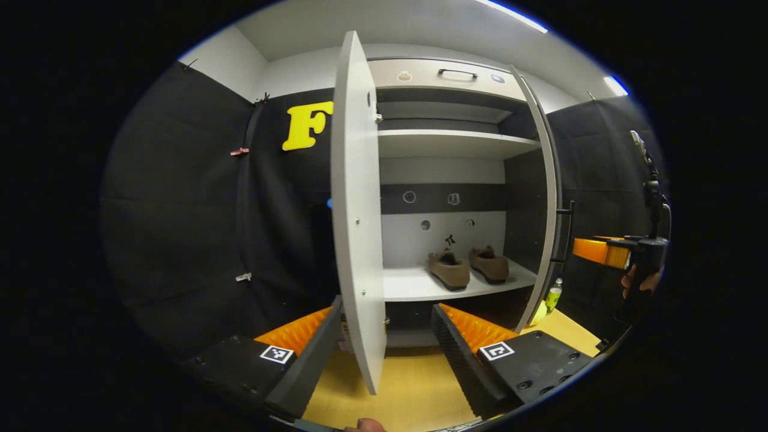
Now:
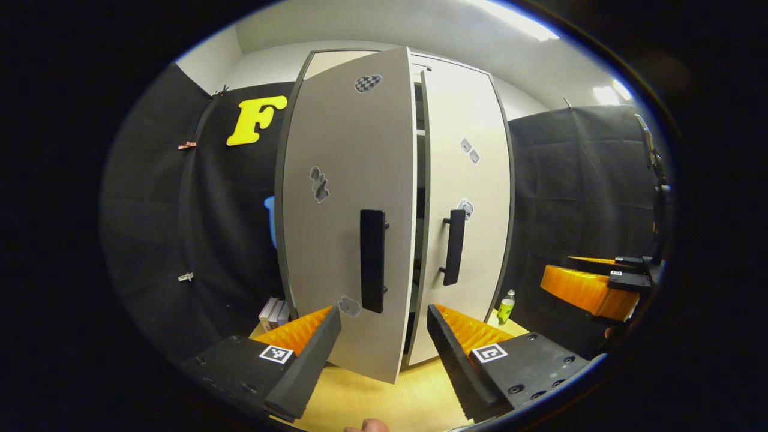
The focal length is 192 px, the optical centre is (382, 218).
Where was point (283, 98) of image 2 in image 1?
[331, 104]
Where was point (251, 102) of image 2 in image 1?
[299, 109]
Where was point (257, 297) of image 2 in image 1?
[317, 295]
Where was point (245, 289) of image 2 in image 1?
[306, 286]
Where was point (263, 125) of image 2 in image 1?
[317, 129]
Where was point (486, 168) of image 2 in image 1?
moved
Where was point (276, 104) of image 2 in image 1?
[326, 109]
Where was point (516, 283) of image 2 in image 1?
[562, 273]
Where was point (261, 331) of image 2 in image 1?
hidden
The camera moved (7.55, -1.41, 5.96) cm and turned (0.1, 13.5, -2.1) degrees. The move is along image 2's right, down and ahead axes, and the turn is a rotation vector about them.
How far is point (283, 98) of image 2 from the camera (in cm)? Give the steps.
Match in image 1: (331, 104)
Lens distortion: too large to triangulate
Estimated depth ≈ 73.0 cm
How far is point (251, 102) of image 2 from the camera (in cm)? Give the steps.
Match in image 1: (299, 109)
Lens distortion: too large to triangulate
Estimated depth ≈ 66.1 cm
